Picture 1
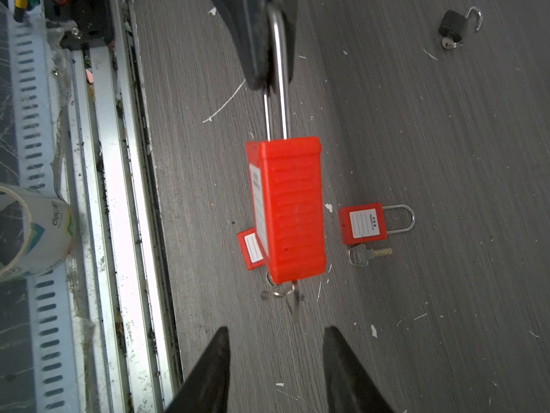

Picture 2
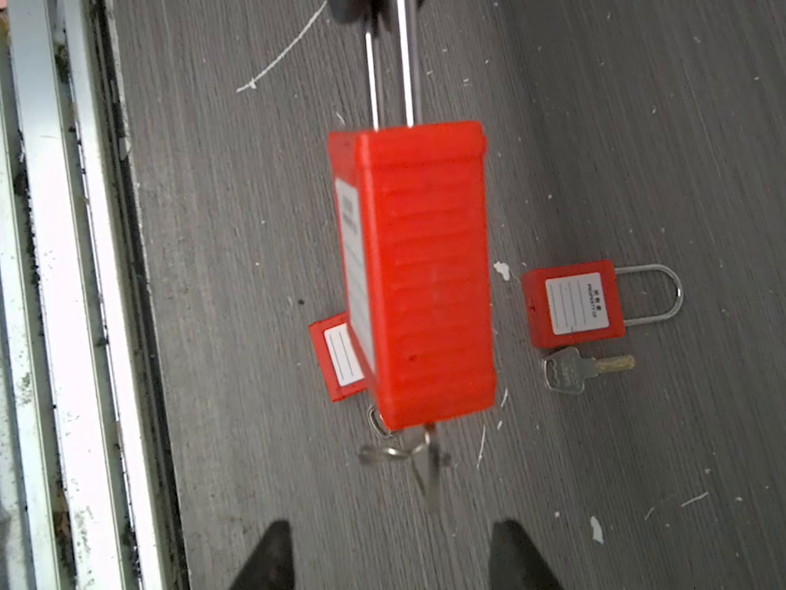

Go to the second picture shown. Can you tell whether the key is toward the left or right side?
right
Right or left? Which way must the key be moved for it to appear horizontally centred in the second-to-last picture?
left
